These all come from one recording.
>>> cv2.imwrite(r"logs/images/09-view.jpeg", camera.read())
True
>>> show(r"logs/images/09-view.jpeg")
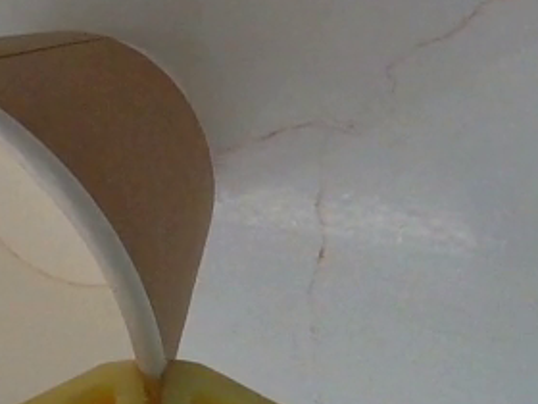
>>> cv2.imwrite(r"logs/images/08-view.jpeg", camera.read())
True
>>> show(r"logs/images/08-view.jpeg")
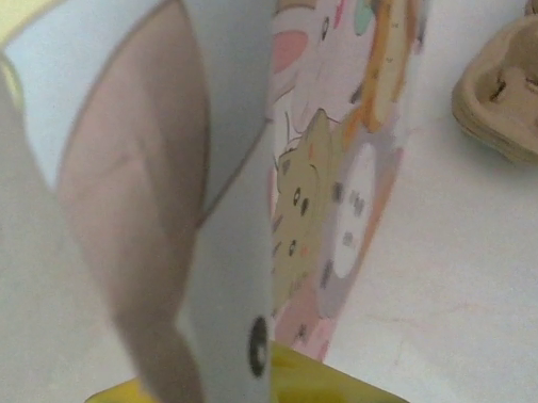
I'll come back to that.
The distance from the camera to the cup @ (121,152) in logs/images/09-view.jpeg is 108 millimetres.
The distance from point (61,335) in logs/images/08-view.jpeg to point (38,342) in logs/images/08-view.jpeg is 26 millimetres.
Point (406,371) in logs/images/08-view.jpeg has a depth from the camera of 350 millimetres.
